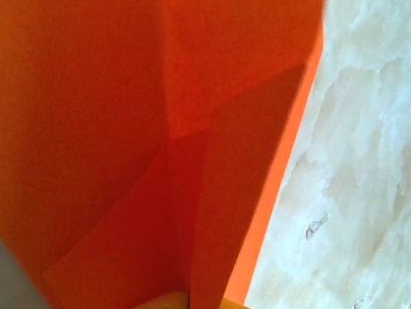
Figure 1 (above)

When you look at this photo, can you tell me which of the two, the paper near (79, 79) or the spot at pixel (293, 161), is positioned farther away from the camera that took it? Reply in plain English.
The spot at pixel (293, 161) is deeper.

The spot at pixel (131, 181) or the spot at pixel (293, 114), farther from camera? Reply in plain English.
Probably the spot at pixel (293, 114).

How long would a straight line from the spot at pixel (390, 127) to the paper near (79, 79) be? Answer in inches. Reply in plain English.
Around 5.6in.

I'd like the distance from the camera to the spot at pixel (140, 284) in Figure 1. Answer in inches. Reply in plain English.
Its depth is about 3.3in.

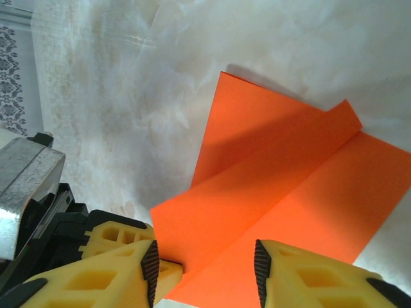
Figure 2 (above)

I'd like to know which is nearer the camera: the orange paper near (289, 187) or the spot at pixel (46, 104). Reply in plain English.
The orange paper near (289, 187) is nearer the lens.

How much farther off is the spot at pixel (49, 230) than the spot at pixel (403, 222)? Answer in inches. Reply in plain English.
The gap is 2.6in.

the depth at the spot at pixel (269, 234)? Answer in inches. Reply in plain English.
5.0in.

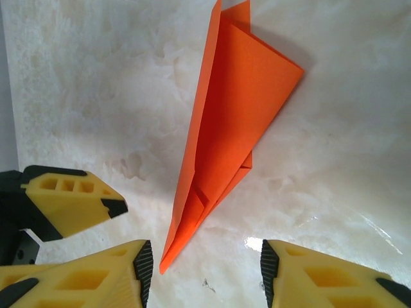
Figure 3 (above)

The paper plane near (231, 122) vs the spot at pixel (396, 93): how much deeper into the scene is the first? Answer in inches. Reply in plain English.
2.0in more distance.

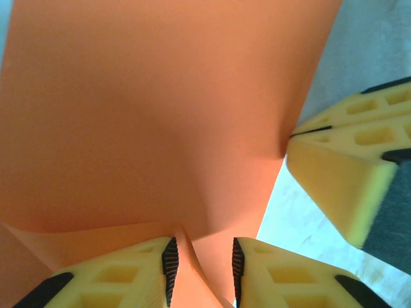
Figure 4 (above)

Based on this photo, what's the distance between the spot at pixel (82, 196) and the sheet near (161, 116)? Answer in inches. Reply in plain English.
That's roughly 1.3in.

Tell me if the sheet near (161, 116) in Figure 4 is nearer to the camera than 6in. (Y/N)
Y

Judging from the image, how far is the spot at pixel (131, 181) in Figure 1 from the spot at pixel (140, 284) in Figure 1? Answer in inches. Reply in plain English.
Looks like 0.9in.

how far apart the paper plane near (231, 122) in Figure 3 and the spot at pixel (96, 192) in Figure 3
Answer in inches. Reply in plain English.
4.1in

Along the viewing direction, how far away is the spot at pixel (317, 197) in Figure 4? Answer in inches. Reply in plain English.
The camera is 3.6in from the spot at pixel (317, 197) in Figure 4.

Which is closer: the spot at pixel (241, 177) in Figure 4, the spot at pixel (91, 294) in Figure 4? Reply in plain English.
That's the spot at pixel (91, 294) in Figure 4.

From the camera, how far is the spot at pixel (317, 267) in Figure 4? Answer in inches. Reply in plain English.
The spot at pixel (317, 267) in Figure 4 sits about 2.6in away.

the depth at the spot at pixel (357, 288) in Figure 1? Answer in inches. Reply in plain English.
7.0in, roughly.

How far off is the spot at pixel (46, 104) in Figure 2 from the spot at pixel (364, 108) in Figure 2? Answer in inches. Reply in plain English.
That's roughly 26.2in.

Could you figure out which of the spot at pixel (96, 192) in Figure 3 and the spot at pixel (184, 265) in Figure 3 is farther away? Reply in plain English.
The spot at pixel (184, 265) in Figure 3 is the more distant one.

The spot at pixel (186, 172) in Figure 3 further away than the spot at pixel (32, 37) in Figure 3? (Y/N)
N

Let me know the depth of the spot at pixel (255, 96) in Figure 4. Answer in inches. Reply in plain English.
The spot at pixel (255, 96) in Figure 4 sits about 3.7in away.

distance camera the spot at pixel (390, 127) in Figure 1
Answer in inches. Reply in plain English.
Maybe 6.6in.

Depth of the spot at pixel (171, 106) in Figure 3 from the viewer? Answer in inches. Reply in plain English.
Roughly 7.9in from the viewpoint.

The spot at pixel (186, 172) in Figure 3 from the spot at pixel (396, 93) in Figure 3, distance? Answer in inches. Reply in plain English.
That's roughly 5.1in.

